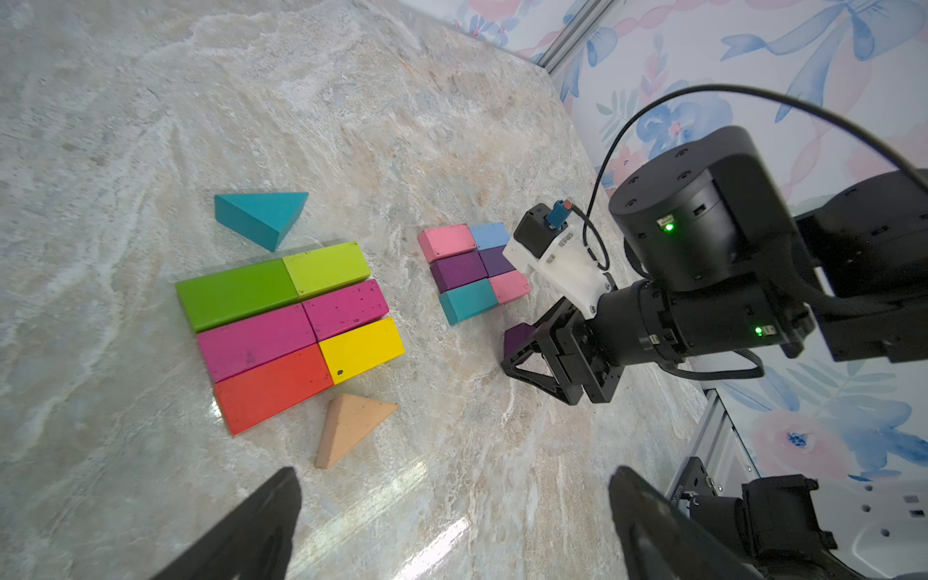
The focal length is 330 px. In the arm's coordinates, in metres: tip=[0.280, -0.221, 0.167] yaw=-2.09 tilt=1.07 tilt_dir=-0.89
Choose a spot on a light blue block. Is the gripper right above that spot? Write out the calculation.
Light blue block: pixel (259, 216)
Going straight down, the gripper lands at: (322, 478)
Gap right in the picture ≈ -0.075 m
Gap up in the picture ≈ 0.144 m
Picture right, in the arm's axes = (cos(yaw), sin(yaw)) = (cos(-2.09), sin(-2.09)) = (-0.496, -0.868)
Picture up, in the arm's axes = (-sin(yaw), cos(yaw)) = (0.868, -0.496)
Move = gap right * picture right + gap up * picture up = -0.075 * (-0.496, -0.868) + 0.144 * (0.868, -0.496) = (0.162, -0.006) m
Target = tip + move = (0.280, -0.221) + (0.162, -0.006) = (0.442, -0.227) m
Distance to move = sqrt(0.162^2 + (-0.006)^2) = 0.162 m
Lined up (within 0.02 m)? 0.162 >= 0.02, so no
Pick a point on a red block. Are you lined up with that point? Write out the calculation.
Red block: pixel (262, 391)
Going straight down, the gripper lands at: (322, 478)
Gap right in the picture ≈ -0.046 m
Gap up in the picture ≈ 0.043 m
Picture right, in the arm's axes = (cos(yaw), sin(yaw)) = (cos(-2.09), sin(-2.09)) = (-0.496, -0.868)
Picture up, in the arm's axes = (-sin(yaw), cos(yaw)) = (0.868, -0.496)
Move = gap right * picture right + gap up * picture up = -0.046 * (-0.496, -0.868) + 0.043 * (0.868, -0.496) = (0.060, 0.019) m
Target = tip + move = (0.280, -0.221) + (0.060, 0.019) = (0.340, -0.202) m
Distance to move = sqrt(0.060^2 + 0.019^2) = 0.063 m
Lined up (within 0.02 m)? 0.063 >= 0.02, so no
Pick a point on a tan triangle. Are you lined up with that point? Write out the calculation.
Tan triangle: pixel (355, 415)
Going straight down, the gripper lands at: (322, 478)
Gap right in the picture ≈ 0.008 m
Gap up in the picture ≈ 0.033 m
Picture right, in the arm's axes = (cos(yaw), sin(yaw)) = (cos(-2.09), sin(-2.09)) = (-0.496, -0.868)
Picture up, in the arm's axes = (-sin(yaw), cos(yaw)) = (0.868, -0.496)
Move = gap right * picture right + gap up * picture up = 0.008 * (-0.496, -0.868) + 0.033 * (0.868, -0.496) = (0.025, -0.023) m
Target = tip + move = (0.280, -0.221) + (0.025, -0.023) = (0.305, -0.244) m
Distance to move = sqrt(0.025^2 + (-0.023)^2) = 0.034 m
Lined up (within 0.02 m)? 0.034 >= 0.02, so no
